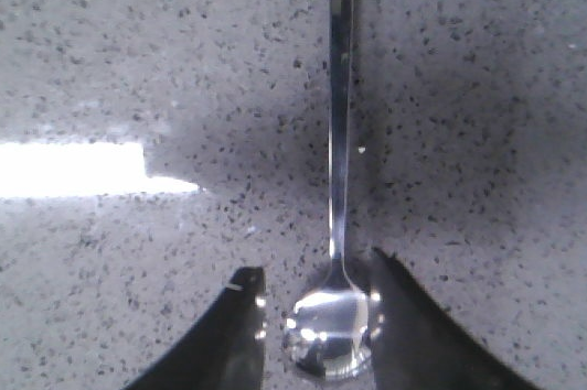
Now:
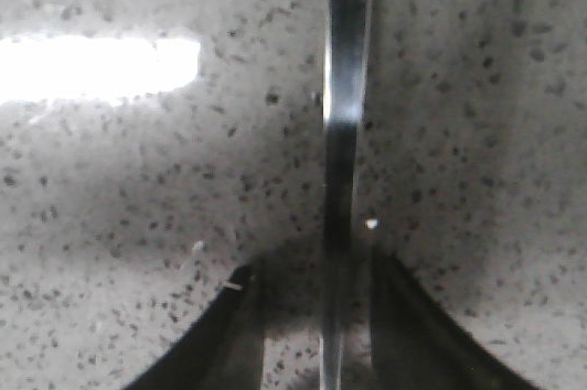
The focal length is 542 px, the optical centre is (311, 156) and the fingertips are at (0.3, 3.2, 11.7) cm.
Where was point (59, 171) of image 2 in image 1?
[167, 111]
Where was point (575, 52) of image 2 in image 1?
[479, 34]
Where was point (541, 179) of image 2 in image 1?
[468, 118]
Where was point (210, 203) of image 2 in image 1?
[258, 134]
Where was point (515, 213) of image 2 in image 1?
[454, 142]
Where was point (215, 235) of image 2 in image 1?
[261, 156]
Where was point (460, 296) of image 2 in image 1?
[424, 205]
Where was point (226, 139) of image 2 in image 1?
[269, 90]
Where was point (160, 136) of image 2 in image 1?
[230, 88]
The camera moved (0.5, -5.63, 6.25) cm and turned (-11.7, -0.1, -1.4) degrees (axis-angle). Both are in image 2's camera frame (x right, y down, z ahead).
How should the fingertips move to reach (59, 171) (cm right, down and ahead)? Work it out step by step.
In image 1: (167, 111)
Lens distortion: small
With the camera's turn undone = (167, 111) rotated by (11.7, 0.1, 1.4) degrees = (165, -8)
Disparity in y = -8 - 171 = -179 px
Pixels from centre = -8 - 156 = -164 px
Depth = (focal length × move down - pixels from centre × move ahead) / disparity = (542 × (-5.63) - (-164) × 6.25) / (-179) = (-3051.46 - (-1025)) / (-179) = -2026.46 / (-179) = 11.3 cm
Right of the camera = (x - centre x) × depth / focal length = (59 - 311) × 11.3 / 542 = -5.3 cm
Down from the camera = (y - centre y) × depth / focal length = (171 - 156) × 11.3 / 542 = 0.3 cm
From the fingertips = (right, down, depth) - fingertips = (-5.3, 0.3, 11.3) - (0.3, 3.2, 11.7) = (-5.6, -2.9, -0.4) cm
Would the fingertips close on that exact spot? no
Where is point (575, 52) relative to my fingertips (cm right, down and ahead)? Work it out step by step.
In image 1: (479, 34)
Lens distortion: small
With the camera's turn undone = (479, 34) rotated by (11.7, 0.1, 1.4) degrees = (496, -85)
Disparity in y = -85 - 52 = -137 px
Pixels from centre = -85 - 156 = -241 px
Depth = (focal length × move down - pixels from centre × move ahead) / disparity = (542 × (-5.63) - (-241) × 6.25) / (-137) = (-3051.46 - (-1506.25)) / (-137) = -1545.21 / (-137) = 11.3 cm
Right of the camera = (x - centre x) × depth / focal length = (575 - 311) × 11.3 / 542 = 5.5 cm
Down from the camera = (y - centre y) × depth / focal length = (52 - 156) × 11.3 / 542 = -2.2 cm
From the fingertips = (right, down, depth) - fingertips = (5.5, -2.2, 11.3) - (0.3, 3.2, 11.7) = (5.2, -5.4, -0.4) cm
Would the fingertips close on that exact spot? no
